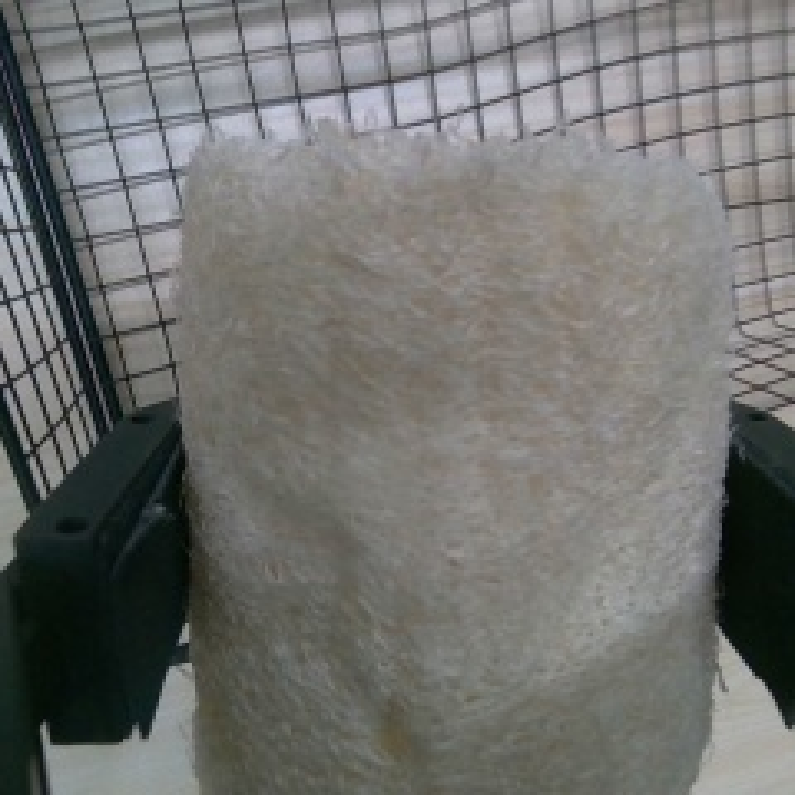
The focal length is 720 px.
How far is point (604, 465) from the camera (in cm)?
7.1
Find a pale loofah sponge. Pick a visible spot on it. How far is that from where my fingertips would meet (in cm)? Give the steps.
Where the fingertips would meet: at (432, 445), depth ≈ 11.4 cm
Pale loofah sponge: at (448, 481), depth ≈ 6.9 cm
Forward = object depth - fingertip depth = 6.9 - 11.4 = -4.5 cm
Right of the fingertips ≈ -0.2 cm
Down from the fingertips ≈ 0.1 cm
Distance = sqrt(forward^2 + right^2 + down^2) = sqrt((-4.5)^2 + (-0.2)^2 + 0.1^2) = 4.5 cm
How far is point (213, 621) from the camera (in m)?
0.079
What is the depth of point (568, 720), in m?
0.072
